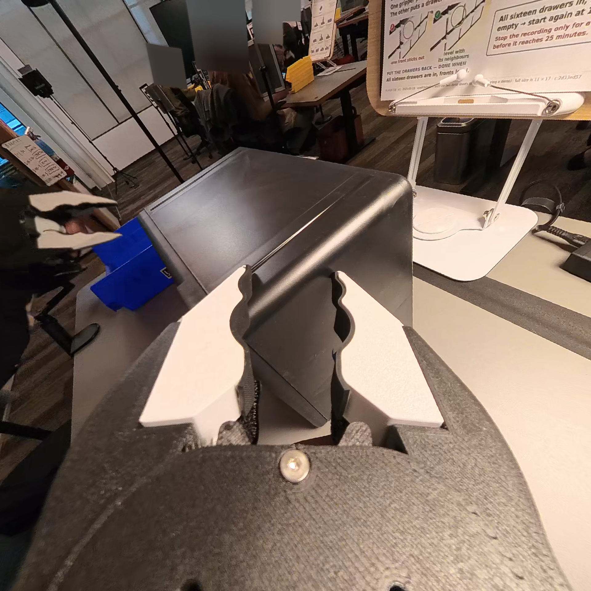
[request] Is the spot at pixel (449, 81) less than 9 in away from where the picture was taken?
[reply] No
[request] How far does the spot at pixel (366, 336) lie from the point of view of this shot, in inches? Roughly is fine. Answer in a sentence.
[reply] The estimated depth of the spot at pixel (366, 336) from the camera is 3 in.
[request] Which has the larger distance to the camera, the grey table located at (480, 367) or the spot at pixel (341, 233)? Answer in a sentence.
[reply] Of the grey table located at (480, 367) and the spot at pixel (341, 233), the more distant from the viewpoint is the grey table located at (480, 367).
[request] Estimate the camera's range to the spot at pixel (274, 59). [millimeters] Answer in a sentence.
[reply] The spot at pixel (274, 59) appears at a camera distance of 1666 mm.
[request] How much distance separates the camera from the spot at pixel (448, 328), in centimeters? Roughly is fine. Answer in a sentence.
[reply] In camera coordinates, the spot at pixel (448, 328) has a depth of 31 cm.
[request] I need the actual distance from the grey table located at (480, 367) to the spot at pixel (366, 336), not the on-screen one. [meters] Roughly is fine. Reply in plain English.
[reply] Straight-line distance, the grey table located at (480, 367) to the spot at pixel (366, 336): 0.26 m.
